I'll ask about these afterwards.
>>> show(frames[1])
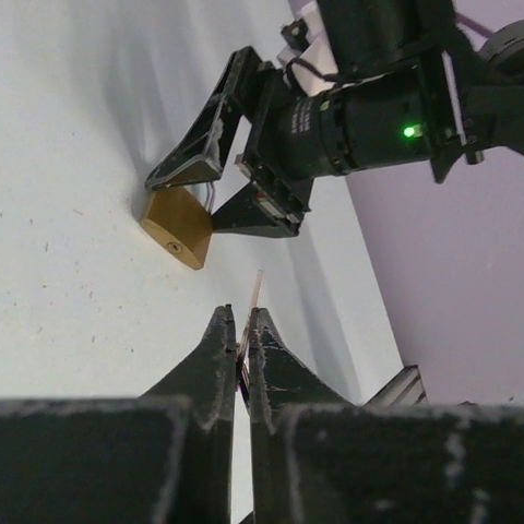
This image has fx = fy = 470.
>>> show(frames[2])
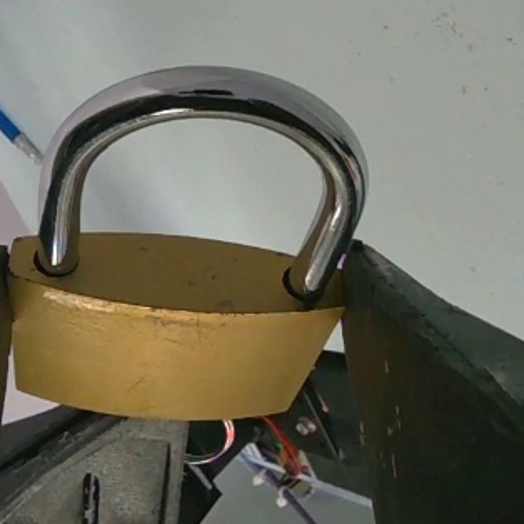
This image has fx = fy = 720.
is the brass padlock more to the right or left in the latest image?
left
